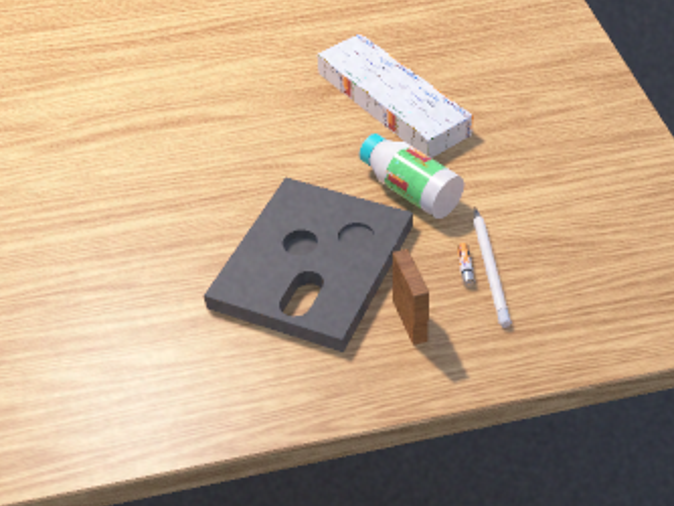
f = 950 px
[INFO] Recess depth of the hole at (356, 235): 0.5 cm
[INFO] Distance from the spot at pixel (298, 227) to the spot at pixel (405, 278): 14.9 cm
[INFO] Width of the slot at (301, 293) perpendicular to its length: 2.7 cm
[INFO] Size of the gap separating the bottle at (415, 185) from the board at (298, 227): 1.1 cm
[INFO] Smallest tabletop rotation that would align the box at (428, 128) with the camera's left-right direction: 53 deg
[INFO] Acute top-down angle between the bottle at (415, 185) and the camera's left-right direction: 46 deg
